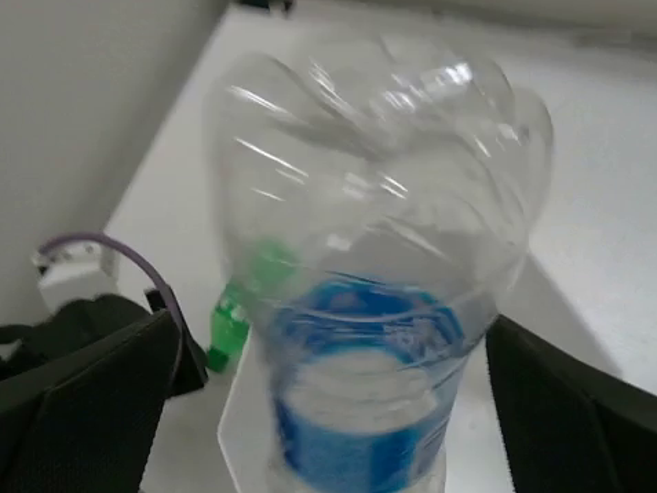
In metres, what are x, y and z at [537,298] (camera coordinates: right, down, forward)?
(0.116, 0.029, 0.293)

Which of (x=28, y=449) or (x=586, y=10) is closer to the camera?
(x=28, y=449)

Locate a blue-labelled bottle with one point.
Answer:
(367,340)

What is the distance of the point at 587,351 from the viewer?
26.8 centimetres

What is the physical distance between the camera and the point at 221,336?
2.058 ft

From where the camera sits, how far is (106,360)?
109 mm

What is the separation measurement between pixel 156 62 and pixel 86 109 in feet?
0.437

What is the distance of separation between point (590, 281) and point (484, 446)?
0.646 ft

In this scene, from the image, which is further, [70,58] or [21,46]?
[70,58]

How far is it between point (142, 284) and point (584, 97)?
1.988ft

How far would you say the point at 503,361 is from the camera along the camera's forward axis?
12.5 cm

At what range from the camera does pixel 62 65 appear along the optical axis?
72.0cm

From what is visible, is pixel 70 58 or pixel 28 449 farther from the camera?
pixel 70 58

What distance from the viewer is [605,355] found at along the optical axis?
25.6 cm

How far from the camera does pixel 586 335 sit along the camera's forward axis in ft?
0.867

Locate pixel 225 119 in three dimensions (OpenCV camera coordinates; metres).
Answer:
(-0.146, -0.180, 0.780)

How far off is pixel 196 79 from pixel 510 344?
2.646 feet

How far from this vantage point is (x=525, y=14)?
652mm
